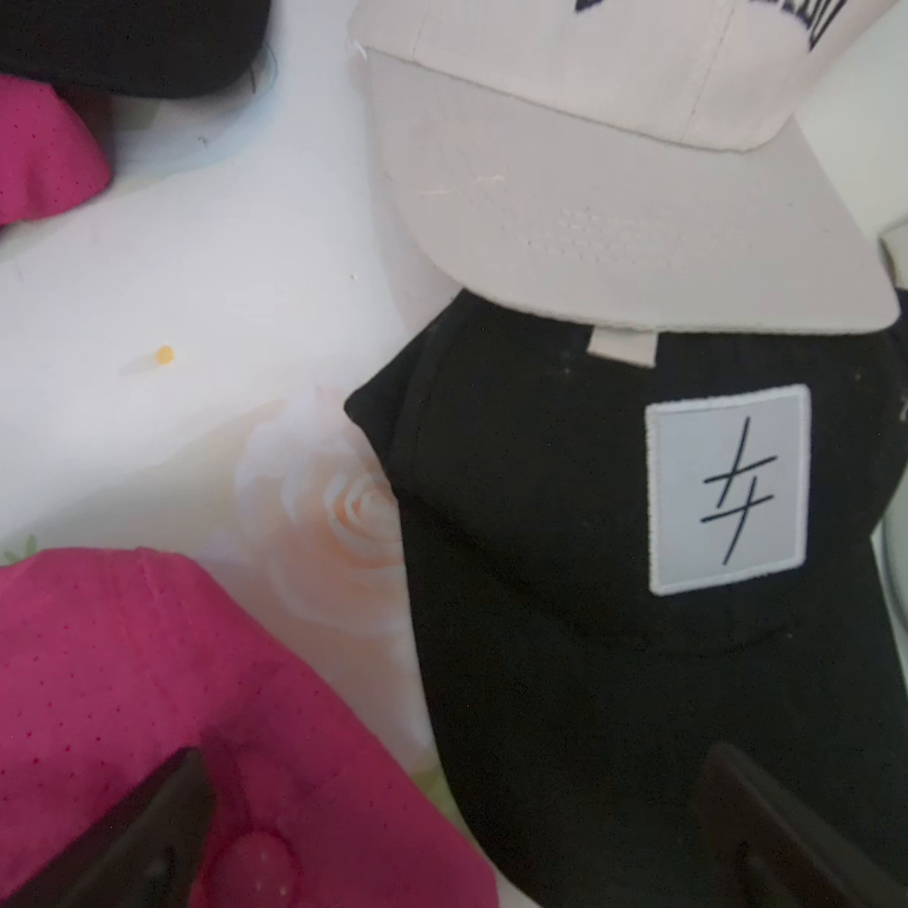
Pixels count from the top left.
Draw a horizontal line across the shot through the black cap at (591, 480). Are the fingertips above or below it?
In the shot, the fingertips are below the black cap at (591, 480).
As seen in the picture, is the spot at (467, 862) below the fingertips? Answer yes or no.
Yes.
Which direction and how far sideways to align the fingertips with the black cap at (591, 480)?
Around 35 mm to the right.
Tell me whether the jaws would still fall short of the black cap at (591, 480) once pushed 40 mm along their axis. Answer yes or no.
Yes.
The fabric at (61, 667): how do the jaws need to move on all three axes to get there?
Move the gripper 71 mm to the left, 18 mm up and 4 mm forward.
